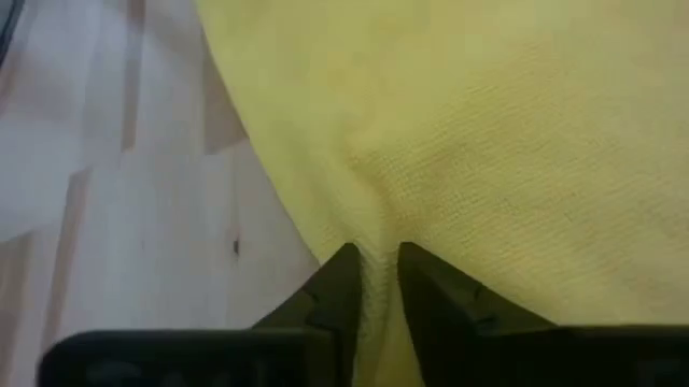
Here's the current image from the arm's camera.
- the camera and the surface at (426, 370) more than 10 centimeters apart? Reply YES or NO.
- NO
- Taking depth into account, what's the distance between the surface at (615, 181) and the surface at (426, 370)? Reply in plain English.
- Roughly 7.2 centimeters.
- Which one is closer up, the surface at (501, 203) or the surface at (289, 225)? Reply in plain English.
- That's the surface at (501, 203).
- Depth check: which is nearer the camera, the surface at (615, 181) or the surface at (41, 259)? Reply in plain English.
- Looks like the surface at (615, 181).
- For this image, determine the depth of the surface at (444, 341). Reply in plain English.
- Around 6.9 centimeters.
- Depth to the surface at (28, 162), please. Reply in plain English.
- The surface at (28, 162) sits about 18.3 centimeters away.
